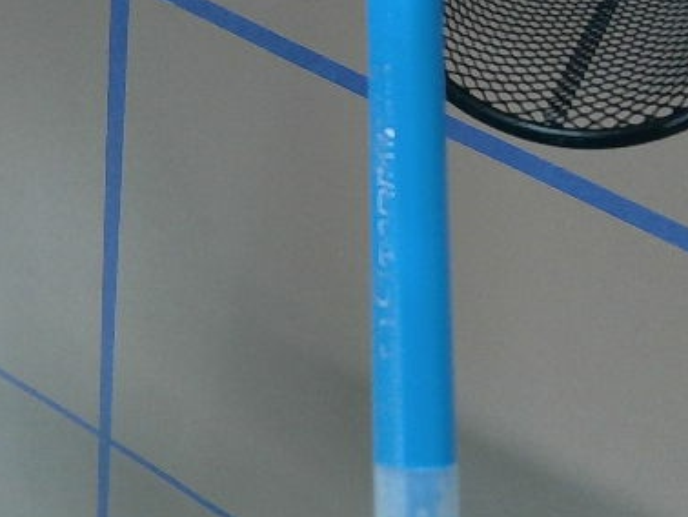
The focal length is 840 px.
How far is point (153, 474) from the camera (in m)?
0.621
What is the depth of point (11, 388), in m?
0.653
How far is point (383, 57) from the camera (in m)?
0.158
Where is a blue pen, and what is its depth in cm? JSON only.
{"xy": [408, 253], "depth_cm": 14.9}
